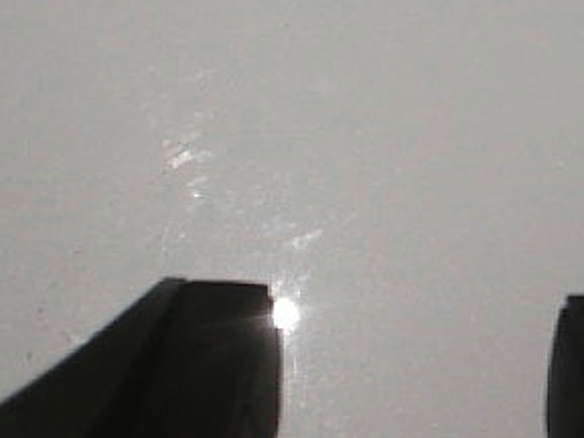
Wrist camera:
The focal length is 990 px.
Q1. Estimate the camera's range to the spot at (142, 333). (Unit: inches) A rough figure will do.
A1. Roughly 4 in.

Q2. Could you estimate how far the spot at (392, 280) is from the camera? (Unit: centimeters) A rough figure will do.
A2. That's 42 cm.

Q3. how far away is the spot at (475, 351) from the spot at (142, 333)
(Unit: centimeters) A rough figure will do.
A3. 31 cm or so.

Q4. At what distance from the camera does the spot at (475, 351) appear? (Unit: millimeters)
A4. Approximately 400 mm.

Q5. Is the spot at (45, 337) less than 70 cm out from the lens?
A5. yes

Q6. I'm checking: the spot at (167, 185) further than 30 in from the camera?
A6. no

